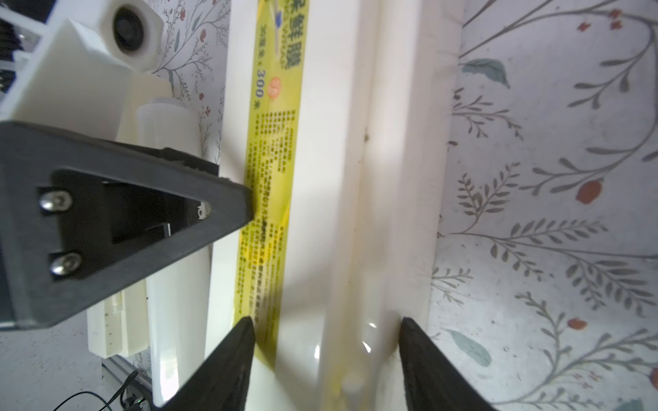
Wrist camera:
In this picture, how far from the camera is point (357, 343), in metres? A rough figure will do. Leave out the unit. 0.09
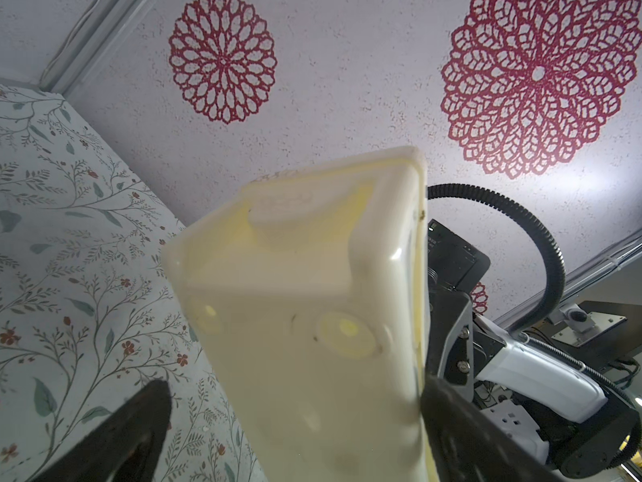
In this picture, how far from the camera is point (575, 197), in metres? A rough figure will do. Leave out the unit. 0.66
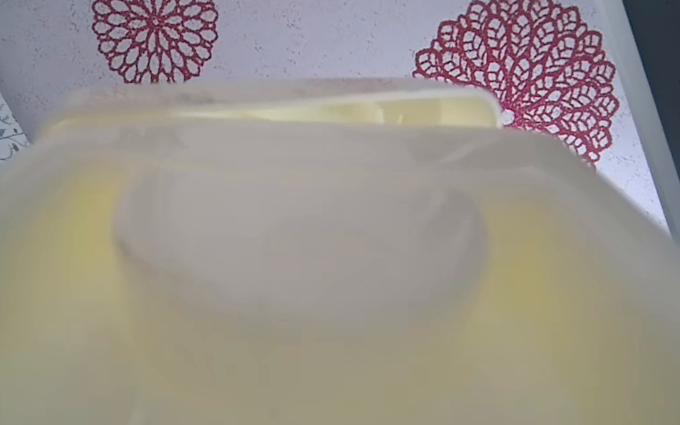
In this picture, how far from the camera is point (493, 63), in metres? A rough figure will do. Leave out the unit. 0.84
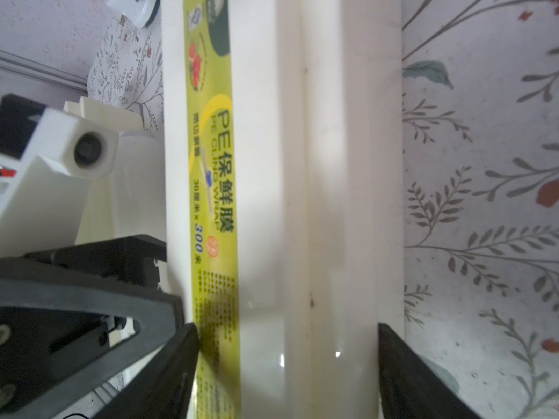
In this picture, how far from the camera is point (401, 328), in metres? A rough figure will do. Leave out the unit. 0.13
